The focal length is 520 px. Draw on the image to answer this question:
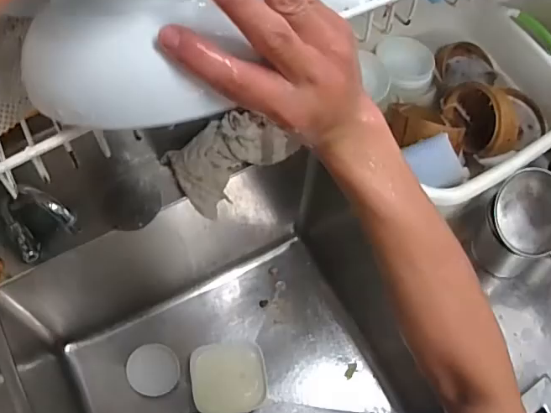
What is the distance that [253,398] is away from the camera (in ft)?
3.317

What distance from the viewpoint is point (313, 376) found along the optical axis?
3.483 ft

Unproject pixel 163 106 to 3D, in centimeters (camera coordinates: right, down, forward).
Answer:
(-5.8, -5.3, 26.4)

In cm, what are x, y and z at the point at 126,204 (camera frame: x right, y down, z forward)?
(-23.6, -0.3, 79.8)

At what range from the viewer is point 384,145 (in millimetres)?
347

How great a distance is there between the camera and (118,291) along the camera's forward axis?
1.054 m

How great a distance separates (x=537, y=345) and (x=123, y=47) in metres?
0.776

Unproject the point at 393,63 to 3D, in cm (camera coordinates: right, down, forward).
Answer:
(21.5, -24.9, 87.7)

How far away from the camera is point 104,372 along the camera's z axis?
1.018 meters

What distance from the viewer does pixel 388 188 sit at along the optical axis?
34.6 cm

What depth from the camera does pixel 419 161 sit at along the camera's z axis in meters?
0.687

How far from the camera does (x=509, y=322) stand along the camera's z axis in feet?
2.537

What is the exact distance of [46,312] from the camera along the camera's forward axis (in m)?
1.007
